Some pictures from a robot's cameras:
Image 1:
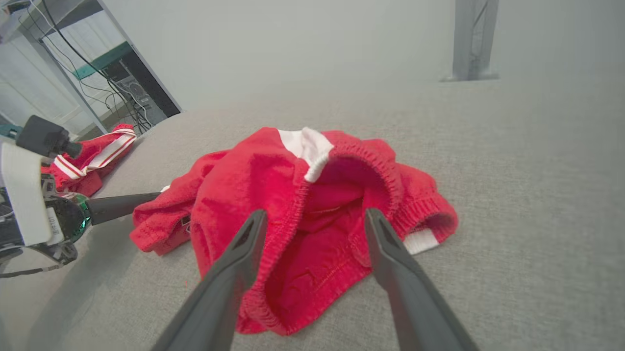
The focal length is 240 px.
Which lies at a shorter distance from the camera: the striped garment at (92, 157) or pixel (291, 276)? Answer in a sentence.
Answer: That's pixel (291, 276).
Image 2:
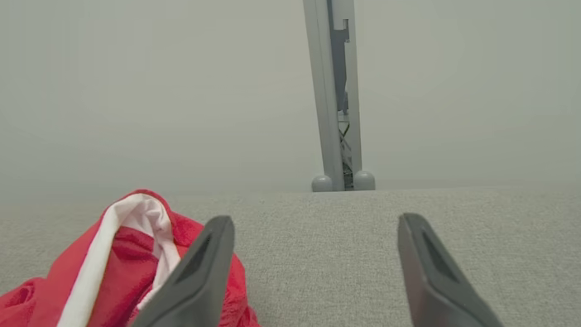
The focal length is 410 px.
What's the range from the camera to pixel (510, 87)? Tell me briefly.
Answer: Somewhere near 64.0 cm.
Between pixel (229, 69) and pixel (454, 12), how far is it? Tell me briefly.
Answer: Approximately 36.5 cm.
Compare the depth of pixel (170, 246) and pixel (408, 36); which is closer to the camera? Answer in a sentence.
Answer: Pixel (170, 246) is closest.
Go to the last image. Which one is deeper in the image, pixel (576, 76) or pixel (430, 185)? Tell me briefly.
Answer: Probably pixel (430, 185).
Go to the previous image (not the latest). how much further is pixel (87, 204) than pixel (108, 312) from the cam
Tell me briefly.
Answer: 3.2 cm behind.
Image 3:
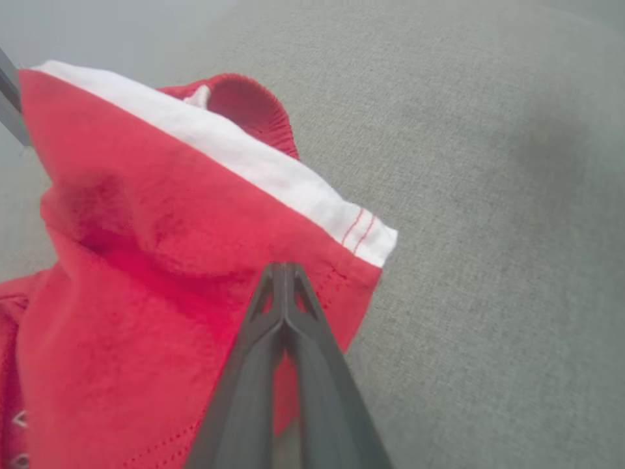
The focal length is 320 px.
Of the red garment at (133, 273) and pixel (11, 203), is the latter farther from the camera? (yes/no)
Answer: Yes
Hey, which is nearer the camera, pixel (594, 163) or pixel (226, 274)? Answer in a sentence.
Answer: It's pixel (226, 274).
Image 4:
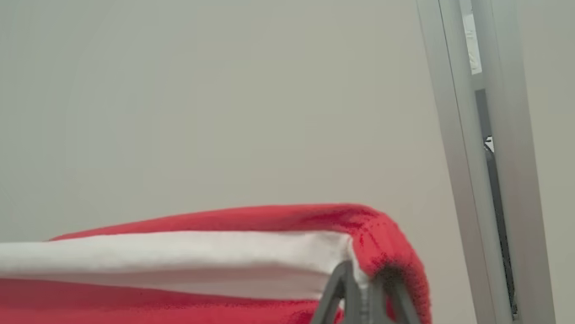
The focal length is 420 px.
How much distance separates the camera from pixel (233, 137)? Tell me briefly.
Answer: Approximately 41.3 cm.
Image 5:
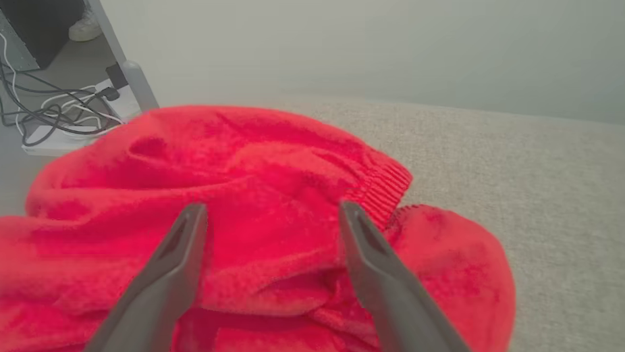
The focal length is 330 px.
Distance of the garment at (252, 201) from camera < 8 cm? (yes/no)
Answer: No
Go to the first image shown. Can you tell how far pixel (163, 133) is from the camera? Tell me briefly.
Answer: Roughly 50.5 cm.
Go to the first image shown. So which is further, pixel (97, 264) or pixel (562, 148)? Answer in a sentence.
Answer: It would be pixel (97, 264).
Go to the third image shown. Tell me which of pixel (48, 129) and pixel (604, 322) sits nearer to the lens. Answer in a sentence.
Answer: Pixel (48, 129) is nearer the lens.
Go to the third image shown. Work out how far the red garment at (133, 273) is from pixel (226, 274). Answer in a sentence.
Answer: It comes to 3.6 cm.
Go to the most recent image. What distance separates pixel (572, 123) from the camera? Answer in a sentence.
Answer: It's about 26.1 cm away.
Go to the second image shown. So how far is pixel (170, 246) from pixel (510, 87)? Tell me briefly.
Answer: Best guess: 59.8 cm.
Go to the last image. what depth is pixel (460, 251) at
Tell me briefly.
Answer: 12.6 cm, roughly.
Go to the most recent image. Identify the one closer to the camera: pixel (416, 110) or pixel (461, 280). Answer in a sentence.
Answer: Pixel (461, 280) is closer to the camera.
